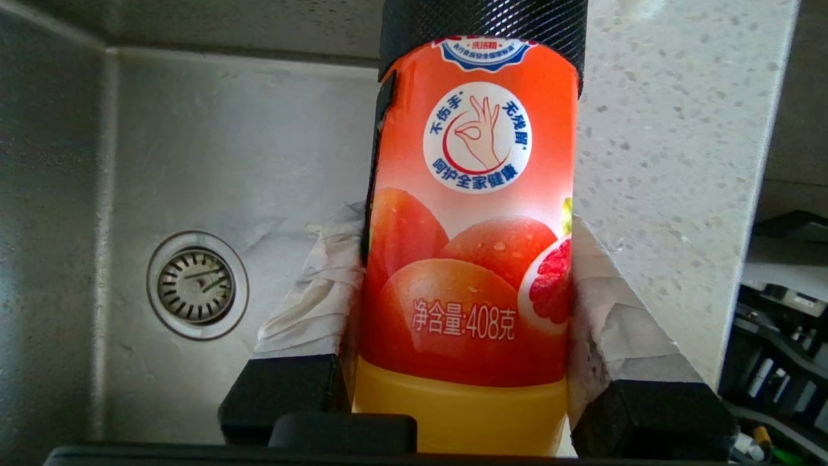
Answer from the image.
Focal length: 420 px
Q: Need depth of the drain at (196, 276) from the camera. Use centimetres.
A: 43.4 cm.
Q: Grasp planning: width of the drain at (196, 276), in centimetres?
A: 10.8 cm.
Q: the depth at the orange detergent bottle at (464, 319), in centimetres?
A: 9.5 cm.
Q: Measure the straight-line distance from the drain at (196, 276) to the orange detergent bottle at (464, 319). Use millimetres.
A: 415 mm.
